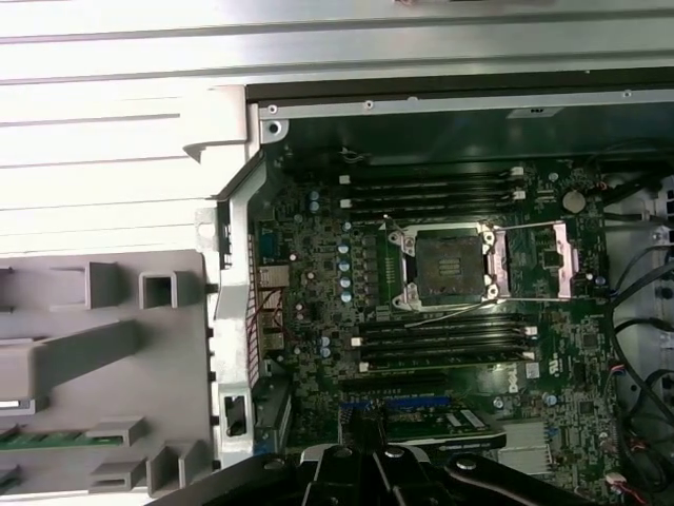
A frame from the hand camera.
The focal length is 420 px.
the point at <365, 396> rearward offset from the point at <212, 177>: 14.3 cm
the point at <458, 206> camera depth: 36.2 cm
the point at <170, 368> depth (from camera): 37.0 cm
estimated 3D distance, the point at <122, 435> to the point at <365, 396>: 20.8 cm
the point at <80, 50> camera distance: 38.1 cm
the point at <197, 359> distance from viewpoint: 37.1 cm
